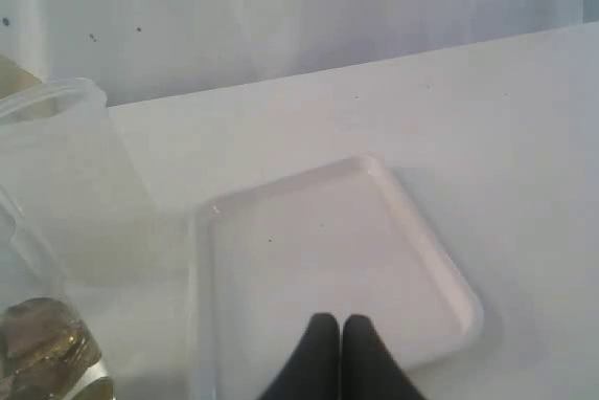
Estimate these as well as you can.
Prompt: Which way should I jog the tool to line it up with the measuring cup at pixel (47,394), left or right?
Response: left

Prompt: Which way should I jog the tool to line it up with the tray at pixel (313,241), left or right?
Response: left

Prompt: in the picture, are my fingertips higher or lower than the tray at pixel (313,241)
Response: lower

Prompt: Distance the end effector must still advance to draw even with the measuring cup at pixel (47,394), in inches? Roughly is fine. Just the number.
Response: 6

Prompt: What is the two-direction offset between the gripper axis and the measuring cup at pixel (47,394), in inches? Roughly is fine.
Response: 6 left, then 5 down

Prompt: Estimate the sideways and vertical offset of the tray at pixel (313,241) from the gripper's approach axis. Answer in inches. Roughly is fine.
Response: 1 left, then 3 down

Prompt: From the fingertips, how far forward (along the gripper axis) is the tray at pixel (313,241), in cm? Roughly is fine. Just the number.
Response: 30

